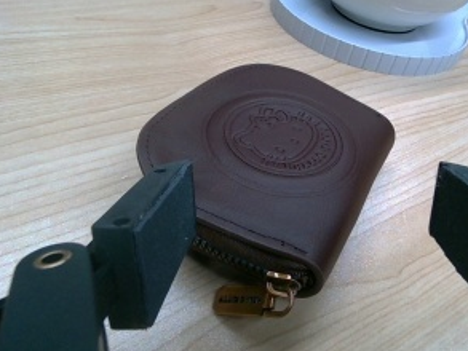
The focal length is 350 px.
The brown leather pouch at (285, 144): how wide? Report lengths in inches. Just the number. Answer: 3.4
